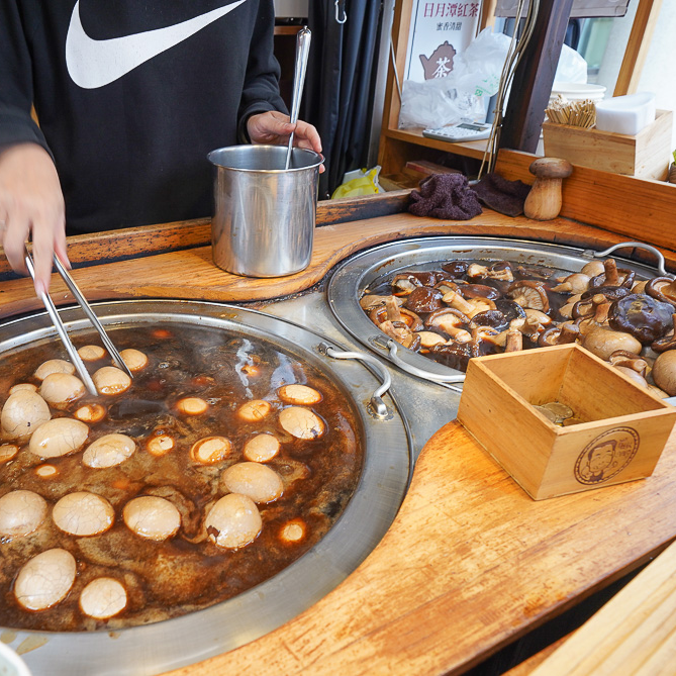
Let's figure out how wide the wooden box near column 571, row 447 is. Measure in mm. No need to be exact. 133
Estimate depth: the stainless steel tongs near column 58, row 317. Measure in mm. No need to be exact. 633
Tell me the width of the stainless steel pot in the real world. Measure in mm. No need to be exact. 163
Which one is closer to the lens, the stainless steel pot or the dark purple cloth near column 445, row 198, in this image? stainless steel pot
